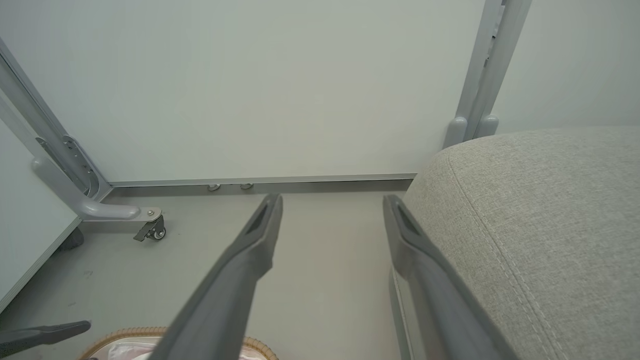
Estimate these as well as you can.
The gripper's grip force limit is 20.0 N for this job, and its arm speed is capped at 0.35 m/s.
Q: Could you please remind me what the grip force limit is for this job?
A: 20.0 N
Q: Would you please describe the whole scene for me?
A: Two dark grey gripper fingers point forward over a pale floor, with large white panels in grey frames standing behind them. A light grey upholstered seat fills the right side, and a wheeled foot of a panel frame is on the left. Part of a round or oval item with a tan woven-looking rim shows at the bottom edge.
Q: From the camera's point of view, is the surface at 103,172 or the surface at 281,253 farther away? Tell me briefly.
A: The more distant is the surface at 103,172.
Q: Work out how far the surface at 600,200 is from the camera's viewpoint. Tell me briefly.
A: Looks like 19.2cm.
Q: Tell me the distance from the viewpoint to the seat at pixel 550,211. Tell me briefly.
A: Close to 19.8cm.
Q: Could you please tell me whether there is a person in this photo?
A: No, there is no person in view.
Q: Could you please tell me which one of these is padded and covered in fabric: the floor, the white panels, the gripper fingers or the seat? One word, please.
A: Seat
